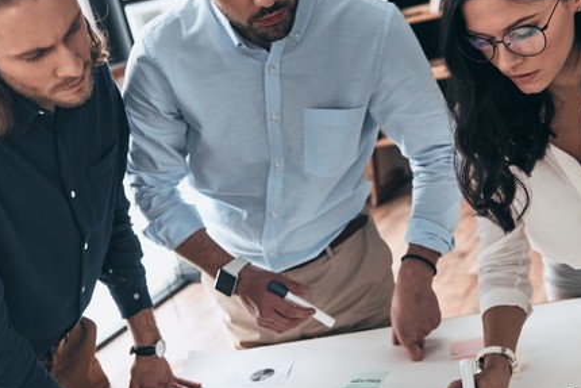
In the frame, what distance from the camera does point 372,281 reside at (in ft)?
5.98

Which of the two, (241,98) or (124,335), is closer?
(241,98)

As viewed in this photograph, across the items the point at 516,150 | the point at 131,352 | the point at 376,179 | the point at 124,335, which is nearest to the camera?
the point at 516,150

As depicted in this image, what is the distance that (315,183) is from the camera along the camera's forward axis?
171cm

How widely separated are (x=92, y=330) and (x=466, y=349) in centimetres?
78

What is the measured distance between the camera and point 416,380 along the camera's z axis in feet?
4.72

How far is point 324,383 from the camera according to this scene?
1521mm

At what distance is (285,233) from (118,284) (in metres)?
0.38

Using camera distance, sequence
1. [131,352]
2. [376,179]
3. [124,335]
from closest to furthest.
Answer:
[131,352] < [124,335] < [376,179]

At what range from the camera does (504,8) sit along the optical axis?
47.7 inches

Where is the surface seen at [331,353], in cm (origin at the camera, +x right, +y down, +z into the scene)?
(8, 33, 163)

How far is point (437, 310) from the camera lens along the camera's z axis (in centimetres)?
153

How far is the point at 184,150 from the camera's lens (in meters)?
1.78

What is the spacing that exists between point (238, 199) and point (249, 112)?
195mm

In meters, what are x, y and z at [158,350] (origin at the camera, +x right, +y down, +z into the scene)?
(-0.27, 0.33, 1.68)

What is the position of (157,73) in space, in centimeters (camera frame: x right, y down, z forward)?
(-28, -25, 171)

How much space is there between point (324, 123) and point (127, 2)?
2777 mm

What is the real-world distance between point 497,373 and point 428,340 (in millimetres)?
287

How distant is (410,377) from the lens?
57.3 inches

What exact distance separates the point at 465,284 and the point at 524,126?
2.32 m

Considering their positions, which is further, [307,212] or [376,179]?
[376,179]

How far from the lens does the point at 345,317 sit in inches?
72.0

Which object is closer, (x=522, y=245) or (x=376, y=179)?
(x=522, y=245)
